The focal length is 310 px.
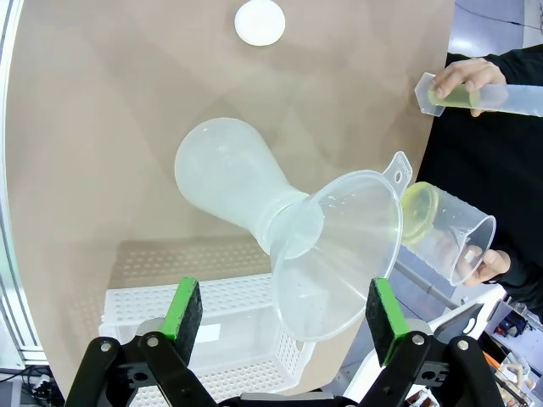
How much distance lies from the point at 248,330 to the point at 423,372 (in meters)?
0.408

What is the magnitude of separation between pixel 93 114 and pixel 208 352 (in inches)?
14.79

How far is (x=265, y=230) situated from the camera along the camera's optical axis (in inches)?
7.36

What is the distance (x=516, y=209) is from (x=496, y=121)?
5.78 inches

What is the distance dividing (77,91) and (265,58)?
7.88 inches

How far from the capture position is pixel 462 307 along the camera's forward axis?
1.013 m

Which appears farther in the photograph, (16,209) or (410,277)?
(410,277)

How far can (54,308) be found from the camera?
297 mm

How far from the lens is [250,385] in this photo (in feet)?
1.460

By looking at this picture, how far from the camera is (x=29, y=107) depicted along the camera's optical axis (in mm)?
216

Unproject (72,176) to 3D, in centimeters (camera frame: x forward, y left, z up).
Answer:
(26.3, 20.4, 3.2)

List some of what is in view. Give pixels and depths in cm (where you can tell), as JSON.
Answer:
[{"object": "counter", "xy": [102, 102], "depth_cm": 25.2}, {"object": "clear beaker", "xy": [453, 242]}, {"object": "graduated cylinder", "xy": [501, 97], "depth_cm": 27.1}, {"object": "solutions", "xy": [417, 211], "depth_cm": 35.3}, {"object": "clear funnel", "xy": [339, 254]}, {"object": "frosted flask", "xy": [224, 173], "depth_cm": 23.8}]

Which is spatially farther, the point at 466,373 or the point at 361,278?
the point at 361,278

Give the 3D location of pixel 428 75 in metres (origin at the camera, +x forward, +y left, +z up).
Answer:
(0.387, -0.231, 0.199)

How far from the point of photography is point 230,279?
401 millimetres

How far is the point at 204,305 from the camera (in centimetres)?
33.2

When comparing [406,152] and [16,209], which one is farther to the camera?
[406,152]

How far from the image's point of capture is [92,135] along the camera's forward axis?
0.852 ft
